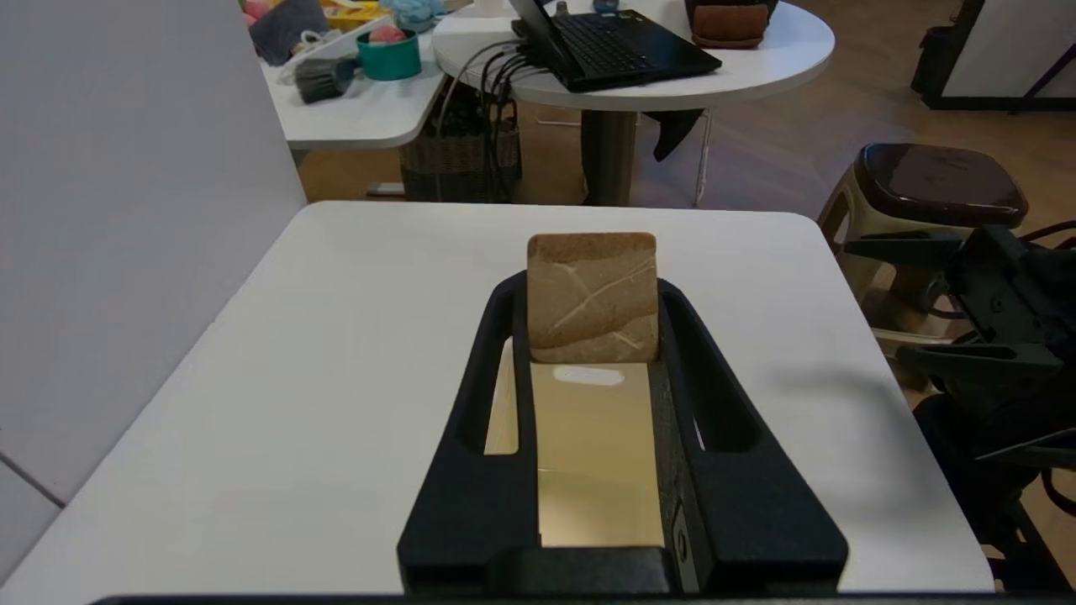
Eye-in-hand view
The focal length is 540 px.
> In the real world, how wide is the wooden block?
Probably around 2.6 centimeters.
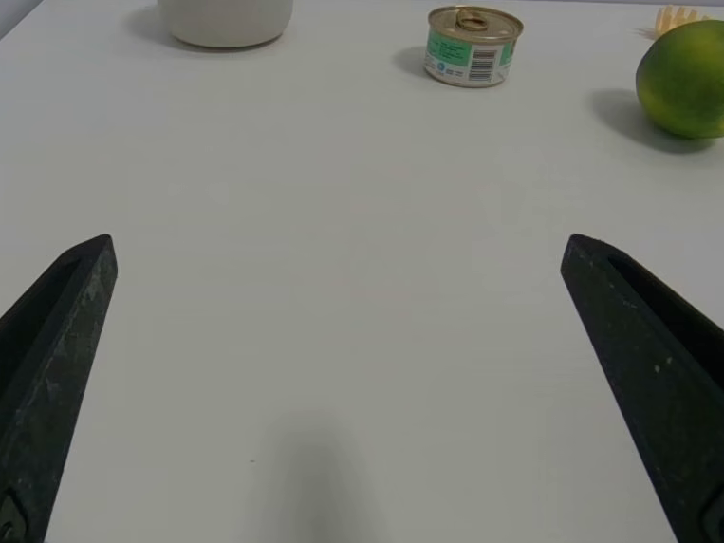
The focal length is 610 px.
> In the real world, how wide is the tin can?
Probably around 5.8 centimeters.
